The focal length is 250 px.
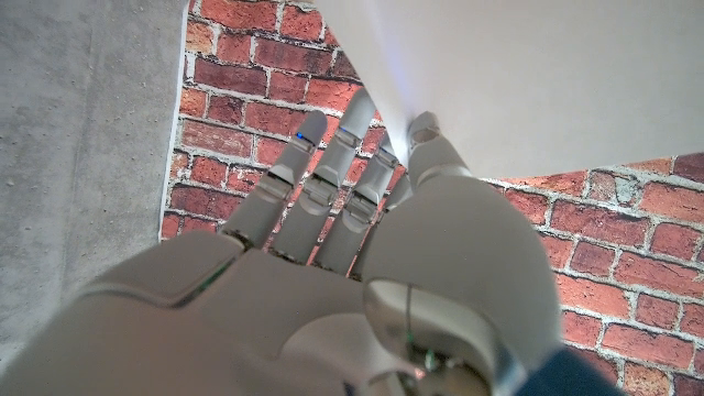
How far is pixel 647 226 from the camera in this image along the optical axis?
19.65 inches

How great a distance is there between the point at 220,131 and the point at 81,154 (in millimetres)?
234

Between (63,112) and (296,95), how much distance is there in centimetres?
38.3

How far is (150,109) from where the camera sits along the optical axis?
0.530 meters

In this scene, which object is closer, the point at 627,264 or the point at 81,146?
the point at 81,146

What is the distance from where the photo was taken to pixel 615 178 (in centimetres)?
49.2

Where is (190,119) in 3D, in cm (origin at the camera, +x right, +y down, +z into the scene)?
(-39.5, -19.3, 58.9)

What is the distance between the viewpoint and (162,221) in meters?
0.605

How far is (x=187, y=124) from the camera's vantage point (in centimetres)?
59.0

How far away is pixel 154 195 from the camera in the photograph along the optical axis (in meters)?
0.585

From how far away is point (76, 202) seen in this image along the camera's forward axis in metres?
0.439

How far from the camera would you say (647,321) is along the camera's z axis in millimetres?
505

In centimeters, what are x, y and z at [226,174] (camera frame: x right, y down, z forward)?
(-31.0, -7.1, 58.7)

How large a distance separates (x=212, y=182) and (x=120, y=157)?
16.5 centimetres

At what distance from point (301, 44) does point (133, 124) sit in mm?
384

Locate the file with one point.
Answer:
[528, 76]

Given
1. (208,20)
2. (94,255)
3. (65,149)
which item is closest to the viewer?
(65,149)
